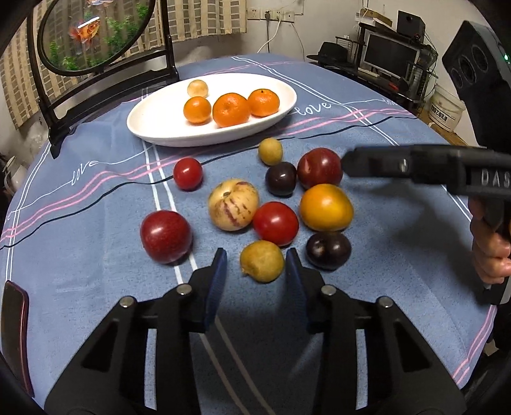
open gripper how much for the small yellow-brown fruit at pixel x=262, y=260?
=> About 1.1 in
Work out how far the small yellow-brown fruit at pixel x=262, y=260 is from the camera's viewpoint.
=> About 4.5 in
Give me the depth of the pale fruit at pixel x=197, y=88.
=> About 11.3 in
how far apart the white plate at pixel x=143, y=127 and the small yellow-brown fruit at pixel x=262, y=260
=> About 9.8 in
